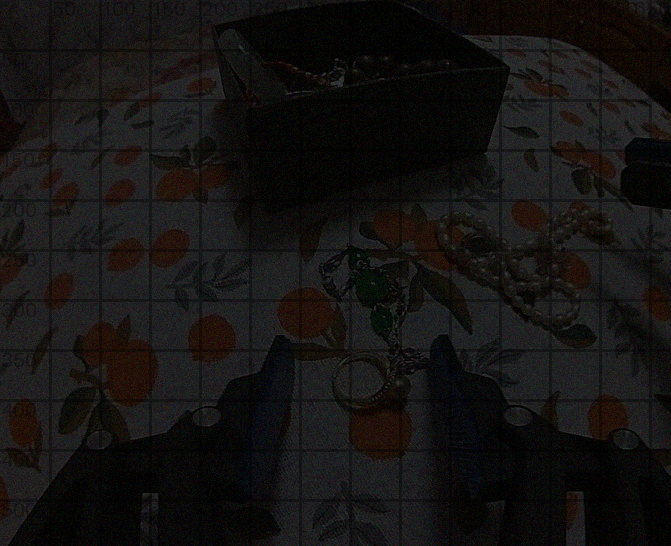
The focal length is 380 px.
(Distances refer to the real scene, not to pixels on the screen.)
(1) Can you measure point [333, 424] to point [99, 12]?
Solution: around 212.4 centimeters
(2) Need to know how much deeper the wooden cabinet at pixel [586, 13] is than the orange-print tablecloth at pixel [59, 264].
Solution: around 74.9 centimeters
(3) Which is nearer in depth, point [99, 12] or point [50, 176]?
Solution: point [50, 176]
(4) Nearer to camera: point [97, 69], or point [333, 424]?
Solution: point [333, 424]
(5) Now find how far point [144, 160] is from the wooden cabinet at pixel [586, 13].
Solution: around 154.1 centimeters
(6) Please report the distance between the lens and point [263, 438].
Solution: around 8.3 centimeters
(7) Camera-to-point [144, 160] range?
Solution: around 20.1 centimeters
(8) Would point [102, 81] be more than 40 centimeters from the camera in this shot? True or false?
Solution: true
